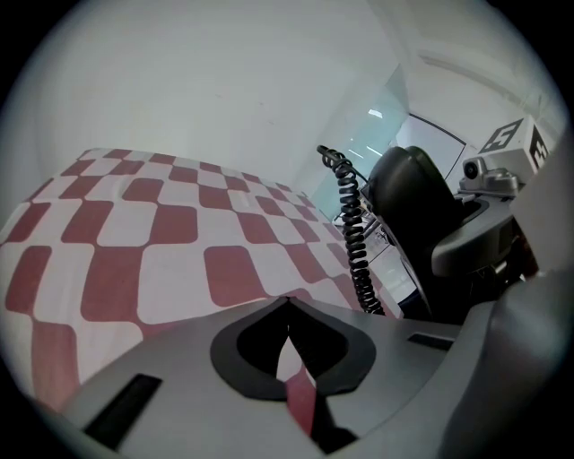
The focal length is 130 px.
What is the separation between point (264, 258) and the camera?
0.203 metres

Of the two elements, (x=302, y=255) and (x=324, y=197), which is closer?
(x=302, y=255)

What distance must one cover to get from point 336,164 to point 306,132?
3.797 feet

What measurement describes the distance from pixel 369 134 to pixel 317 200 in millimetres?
959

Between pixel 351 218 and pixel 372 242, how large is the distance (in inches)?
151.83

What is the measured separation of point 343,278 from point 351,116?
1443mm

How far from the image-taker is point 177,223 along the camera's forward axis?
0.540ft

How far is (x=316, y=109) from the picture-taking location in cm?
84.8

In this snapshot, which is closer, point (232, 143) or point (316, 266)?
point (316, 266)

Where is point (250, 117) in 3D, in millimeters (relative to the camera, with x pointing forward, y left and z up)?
(715, 232, 728)

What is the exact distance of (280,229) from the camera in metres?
0.285

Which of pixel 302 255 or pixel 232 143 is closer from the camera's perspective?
pixel 302 255

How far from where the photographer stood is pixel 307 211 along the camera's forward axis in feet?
1.504

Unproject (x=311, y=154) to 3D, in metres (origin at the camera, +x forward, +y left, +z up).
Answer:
(1.150, -0.232, 0.700)

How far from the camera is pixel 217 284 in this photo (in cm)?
13.7

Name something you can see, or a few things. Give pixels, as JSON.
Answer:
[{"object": "handset", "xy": [414, 211]}]

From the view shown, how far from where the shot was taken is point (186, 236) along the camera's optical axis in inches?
6.29

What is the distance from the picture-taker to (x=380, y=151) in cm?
144.6
